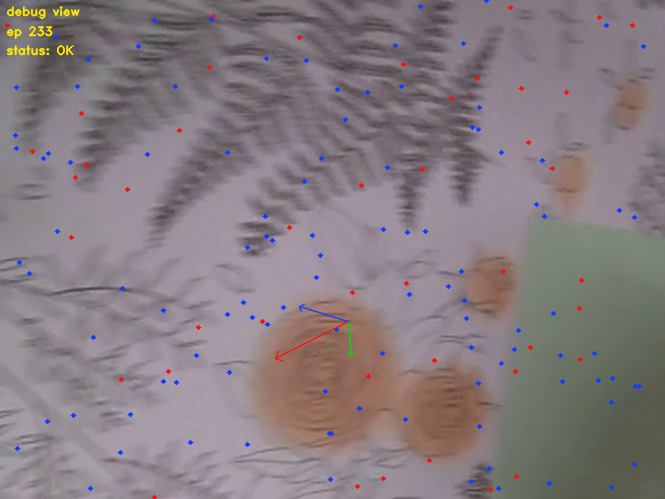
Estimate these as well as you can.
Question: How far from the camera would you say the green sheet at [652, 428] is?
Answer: The green sheet at [652, 428] sits about 258 millimetres away.

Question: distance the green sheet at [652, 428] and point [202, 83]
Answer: Roughly 196 millimetres.

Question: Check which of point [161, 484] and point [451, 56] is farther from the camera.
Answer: Point [451, 56] is further.

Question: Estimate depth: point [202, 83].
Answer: 174 millimetres.

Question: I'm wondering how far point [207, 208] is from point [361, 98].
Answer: Looks like 48 millimetres.

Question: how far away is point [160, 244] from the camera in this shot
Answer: 173 millimetres or so.

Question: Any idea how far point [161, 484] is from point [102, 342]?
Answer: Estimated: 37 millimetres.

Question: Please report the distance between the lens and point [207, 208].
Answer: I'd say 177 millimetres.

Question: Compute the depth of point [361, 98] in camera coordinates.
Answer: Its depth is about 193 millimetres.

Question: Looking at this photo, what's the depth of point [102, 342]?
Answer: 168 millimetres, roughly.

